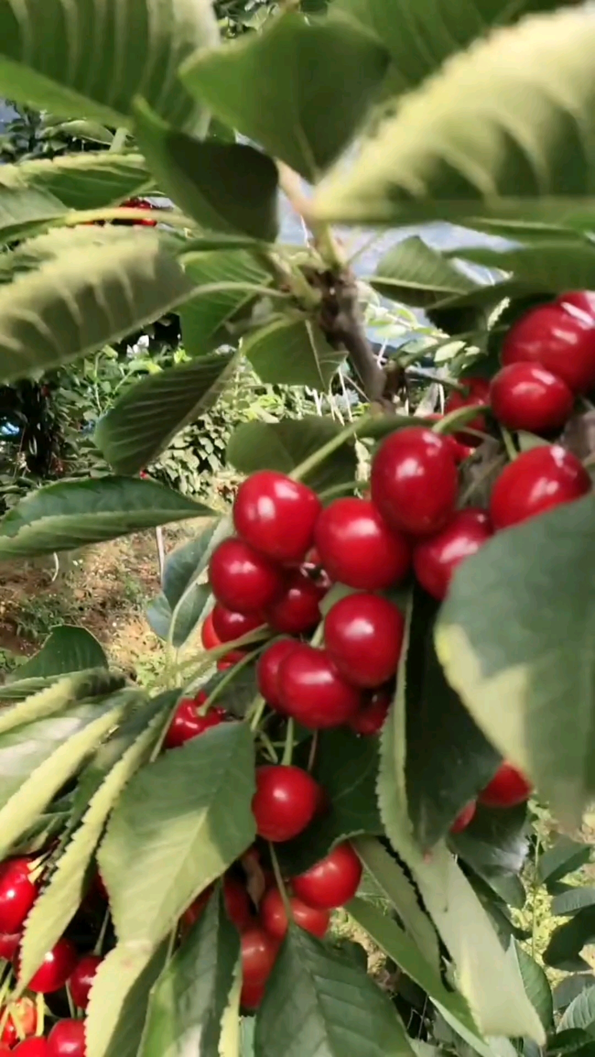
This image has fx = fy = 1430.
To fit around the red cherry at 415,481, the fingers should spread 0.02 m.
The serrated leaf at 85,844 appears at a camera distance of 0.35 m.
